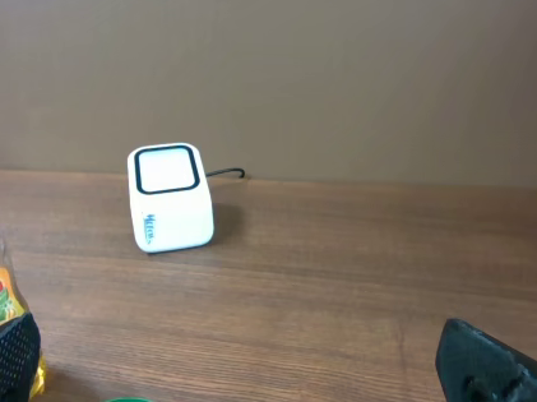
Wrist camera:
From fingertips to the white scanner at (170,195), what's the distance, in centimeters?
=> ~38.2 cm.
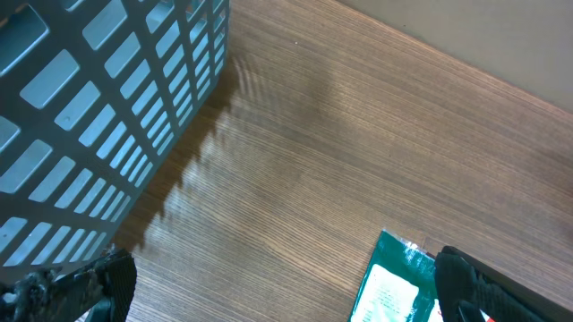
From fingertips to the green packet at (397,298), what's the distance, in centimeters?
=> ~26.0 cm.
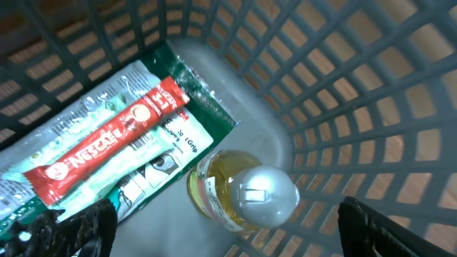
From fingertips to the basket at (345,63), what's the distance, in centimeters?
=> ~15.9 cm.
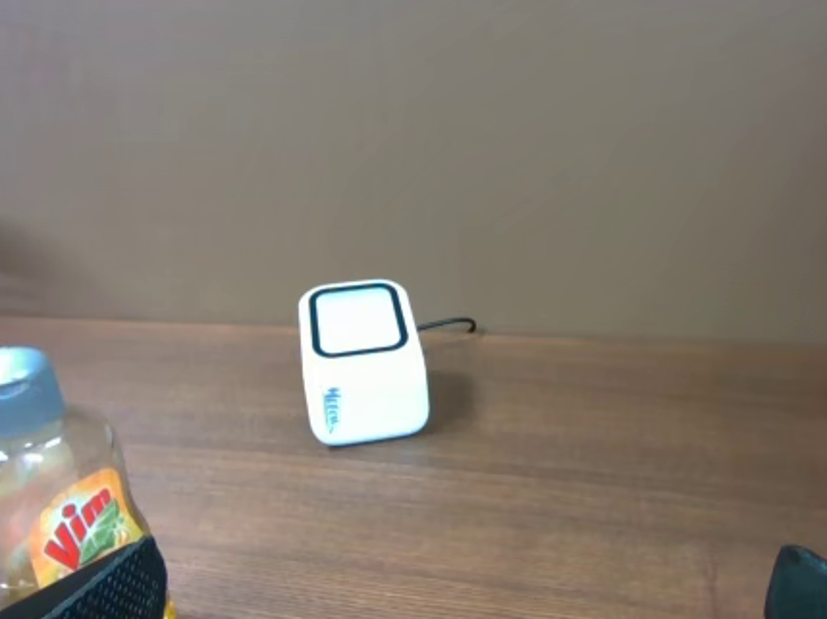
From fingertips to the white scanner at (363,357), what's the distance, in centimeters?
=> ~38.3 cm.
